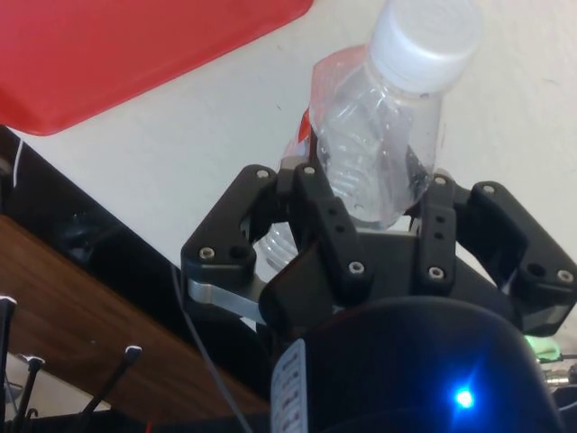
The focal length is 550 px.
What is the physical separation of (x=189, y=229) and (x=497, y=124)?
0.40m

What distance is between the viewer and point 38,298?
0.99 m

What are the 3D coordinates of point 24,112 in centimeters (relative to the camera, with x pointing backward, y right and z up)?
(-58.0, -27.8, 12.0)

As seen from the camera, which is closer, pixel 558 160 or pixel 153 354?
pixel 558 160

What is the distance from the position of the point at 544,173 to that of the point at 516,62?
155 millimetres

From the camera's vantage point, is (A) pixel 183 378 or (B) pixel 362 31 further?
(A) pixel 183 378

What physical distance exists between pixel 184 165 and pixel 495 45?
34.9 centimetres

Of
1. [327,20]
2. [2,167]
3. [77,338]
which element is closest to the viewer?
[327,20]

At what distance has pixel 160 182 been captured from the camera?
662 mm

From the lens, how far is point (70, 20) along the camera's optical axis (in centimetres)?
49.9

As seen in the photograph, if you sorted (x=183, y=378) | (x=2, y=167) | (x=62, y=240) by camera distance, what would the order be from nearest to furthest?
(x=62, y=240)
(x=183, y=378)
(x=2, y=167)

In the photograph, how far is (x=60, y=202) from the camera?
102.9 centimetres

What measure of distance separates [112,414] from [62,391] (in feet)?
0.49

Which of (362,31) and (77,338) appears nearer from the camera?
(362,31)

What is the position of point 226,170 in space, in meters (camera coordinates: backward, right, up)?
(-0.636, -0.074, 0.066)

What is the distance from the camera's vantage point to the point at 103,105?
22.01 inches

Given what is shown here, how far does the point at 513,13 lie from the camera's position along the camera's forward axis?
1.519 ft

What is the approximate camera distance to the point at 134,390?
1.29 metres

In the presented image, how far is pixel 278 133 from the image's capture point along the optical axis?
585mm

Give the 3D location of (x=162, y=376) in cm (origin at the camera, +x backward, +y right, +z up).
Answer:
(-121.4, -28.1, -33.0)

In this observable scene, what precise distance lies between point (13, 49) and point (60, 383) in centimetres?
103.8

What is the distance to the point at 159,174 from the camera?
25.64 inches

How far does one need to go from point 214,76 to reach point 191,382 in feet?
2.81
